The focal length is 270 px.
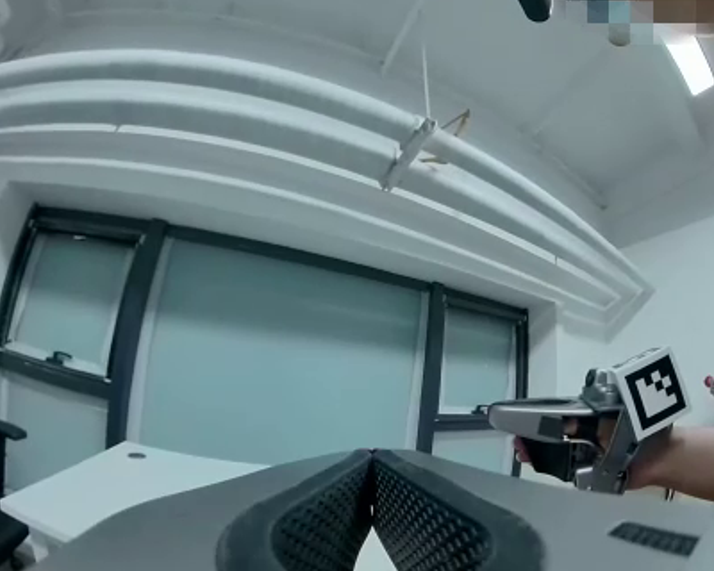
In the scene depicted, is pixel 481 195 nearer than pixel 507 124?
Yes

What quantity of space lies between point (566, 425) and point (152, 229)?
1748 mm

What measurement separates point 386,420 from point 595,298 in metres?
2.310

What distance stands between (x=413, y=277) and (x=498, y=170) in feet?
2.795

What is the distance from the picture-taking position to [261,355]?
137.9 cm

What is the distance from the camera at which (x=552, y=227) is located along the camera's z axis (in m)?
1.484

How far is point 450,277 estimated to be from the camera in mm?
1648

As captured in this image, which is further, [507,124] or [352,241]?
[507,124]

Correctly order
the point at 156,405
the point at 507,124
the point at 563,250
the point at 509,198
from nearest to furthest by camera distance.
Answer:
1. the point at 156,405
2. the point at 509,198
3. the point at 563,250
4. the point at 507,124

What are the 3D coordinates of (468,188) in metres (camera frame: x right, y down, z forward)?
(0.536, -0.484, 1.229)

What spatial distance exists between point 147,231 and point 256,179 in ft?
2.192

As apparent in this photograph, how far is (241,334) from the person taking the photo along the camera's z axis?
54.11 inches

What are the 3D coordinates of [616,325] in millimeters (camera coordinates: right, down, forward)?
(2568, 330, 1988)

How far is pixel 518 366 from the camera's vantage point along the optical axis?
1897 mm

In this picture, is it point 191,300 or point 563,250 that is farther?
point 563,250

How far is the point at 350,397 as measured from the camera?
1.472 m

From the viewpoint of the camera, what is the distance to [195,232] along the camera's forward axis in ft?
4.549

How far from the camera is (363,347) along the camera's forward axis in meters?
1.576

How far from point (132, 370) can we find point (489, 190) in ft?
6.774

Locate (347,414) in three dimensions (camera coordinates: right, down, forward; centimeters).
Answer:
(-6.2, 74.5, 143.7)

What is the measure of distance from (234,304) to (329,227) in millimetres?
660

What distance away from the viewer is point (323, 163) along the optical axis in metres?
1.158

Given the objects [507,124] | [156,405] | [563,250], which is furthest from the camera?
[507,124]
